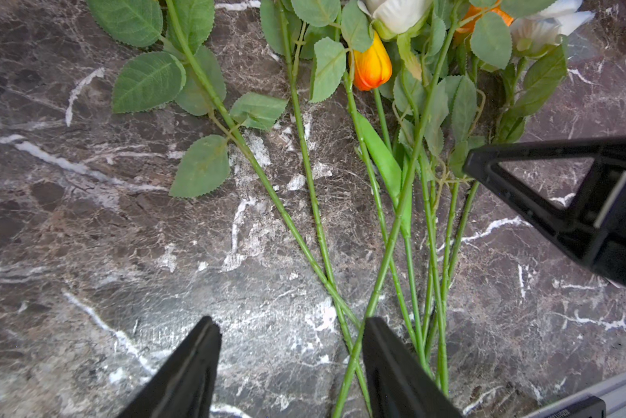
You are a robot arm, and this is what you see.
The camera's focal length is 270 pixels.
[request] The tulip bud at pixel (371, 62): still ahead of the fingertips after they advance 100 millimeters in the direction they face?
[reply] yes
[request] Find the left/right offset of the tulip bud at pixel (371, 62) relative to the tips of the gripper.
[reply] 6.6 centimeters to the right
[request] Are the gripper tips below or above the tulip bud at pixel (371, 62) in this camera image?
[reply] below
